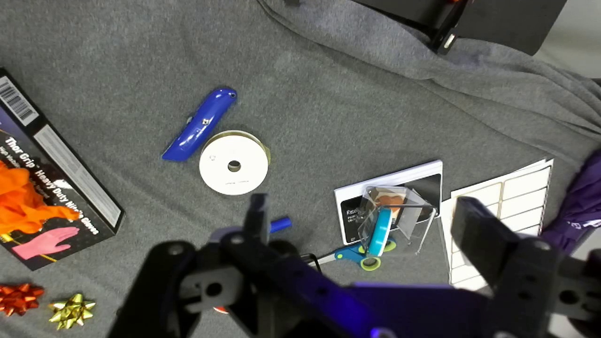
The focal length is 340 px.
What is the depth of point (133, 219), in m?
0.551
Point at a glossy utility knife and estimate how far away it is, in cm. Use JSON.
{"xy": [201, 126], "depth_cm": 48.6}
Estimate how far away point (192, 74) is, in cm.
46.3
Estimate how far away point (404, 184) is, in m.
0.623
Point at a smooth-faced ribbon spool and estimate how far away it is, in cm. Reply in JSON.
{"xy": [230, 179], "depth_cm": 52.8}
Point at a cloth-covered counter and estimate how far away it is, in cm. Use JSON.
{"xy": [304, 117], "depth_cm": 52.6}
